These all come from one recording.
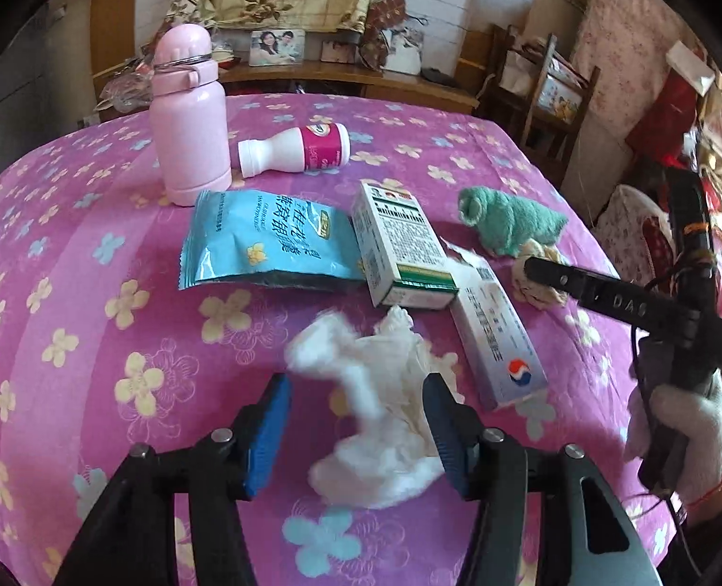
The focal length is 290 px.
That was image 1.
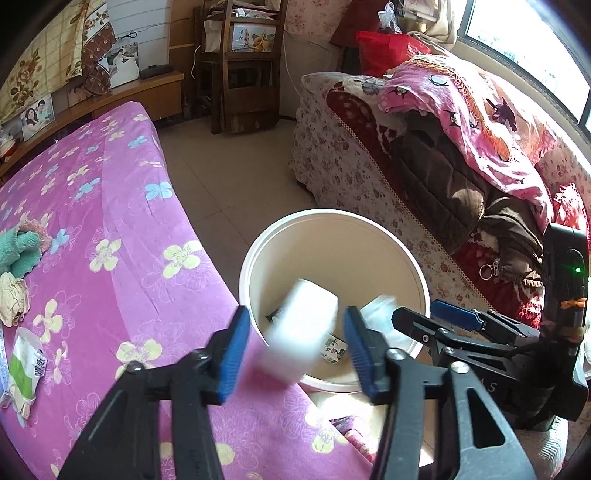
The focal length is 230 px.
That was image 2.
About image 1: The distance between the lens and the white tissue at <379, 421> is 13.6 cm.
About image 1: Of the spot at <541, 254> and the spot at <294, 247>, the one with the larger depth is the spot at <541, 254>.
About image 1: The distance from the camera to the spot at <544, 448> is 14.1 cm.
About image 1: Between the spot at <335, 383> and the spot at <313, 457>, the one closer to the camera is the spot at <313, 457>.
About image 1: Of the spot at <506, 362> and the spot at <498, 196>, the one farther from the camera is the spot at <498, 196>.
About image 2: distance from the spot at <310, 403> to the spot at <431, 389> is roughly 9.1 cm
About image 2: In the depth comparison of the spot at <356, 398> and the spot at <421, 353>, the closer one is the spot at <356, 398>.
